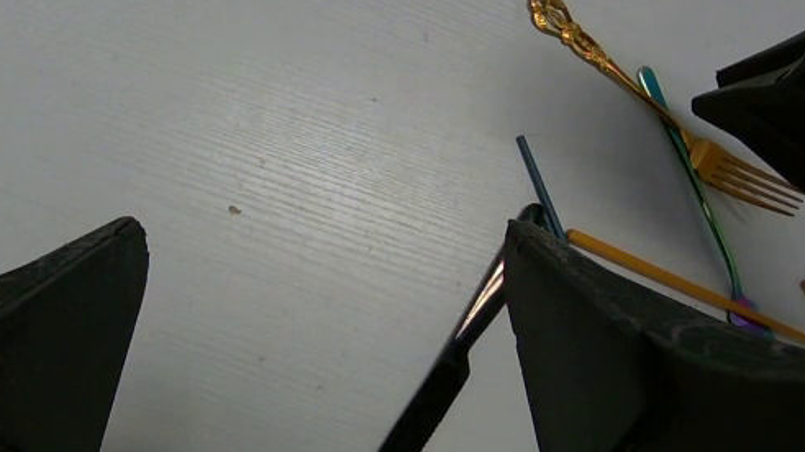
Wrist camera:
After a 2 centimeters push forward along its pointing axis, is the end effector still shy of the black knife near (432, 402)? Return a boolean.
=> true
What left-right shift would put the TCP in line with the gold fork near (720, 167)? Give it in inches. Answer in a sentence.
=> I need to move sideways to line up with the gold fork near (720, 167), and the move is 9.4 inches right.
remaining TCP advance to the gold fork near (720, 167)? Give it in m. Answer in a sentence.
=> The approach depth from the fingertips to the gold fork near (720, 167) is about 0.171 meters.
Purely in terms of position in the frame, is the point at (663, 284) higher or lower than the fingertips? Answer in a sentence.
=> The point at (663, 284) is lower in the frame.
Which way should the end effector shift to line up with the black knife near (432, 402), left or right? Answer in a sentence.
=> From the hand's current position, the black knife near (432, 402) is to the right.
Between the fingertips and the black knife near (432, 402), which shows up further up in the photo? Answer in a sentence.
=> The fingertips are further up in the photo.
